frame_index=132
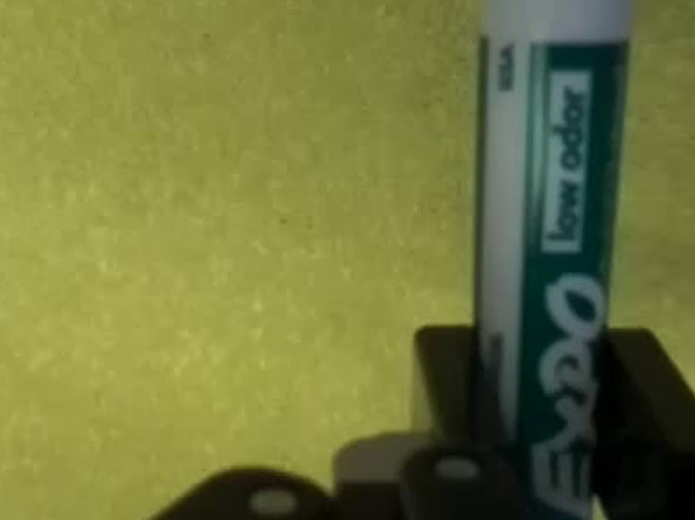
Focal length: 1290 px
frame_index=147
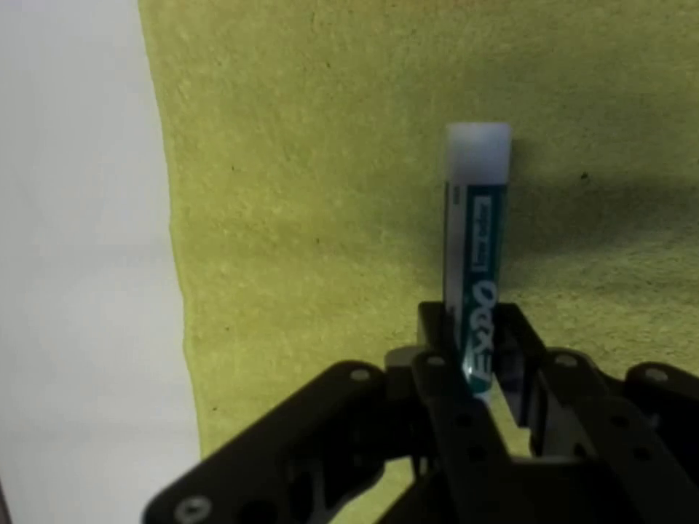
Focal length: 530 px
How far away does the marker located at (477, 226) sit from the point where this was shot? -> about 15.1 cm
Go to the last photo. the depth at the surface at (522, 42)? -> about 17.3 cm
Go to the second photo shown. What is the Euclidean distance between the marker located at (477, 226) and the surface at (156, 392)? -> about 16.7 cm
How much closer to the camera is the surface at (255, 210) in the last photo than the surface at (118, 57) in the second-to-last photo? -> 9.0 cm
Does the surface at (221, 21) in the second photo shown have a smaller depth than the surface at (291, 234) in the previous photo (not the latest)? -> yes
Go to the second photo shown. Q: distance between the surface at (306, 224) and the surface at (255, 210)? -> about 2.1 cm
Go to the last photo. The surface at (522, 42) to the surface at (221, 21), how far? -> about 10.3 cm
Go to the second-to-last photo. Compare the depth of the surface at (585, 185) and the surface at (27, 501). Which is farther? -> the surface at (27, 501)
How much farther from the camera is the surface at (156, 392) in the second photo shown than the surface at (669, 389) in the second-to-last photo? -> 9.1 cm
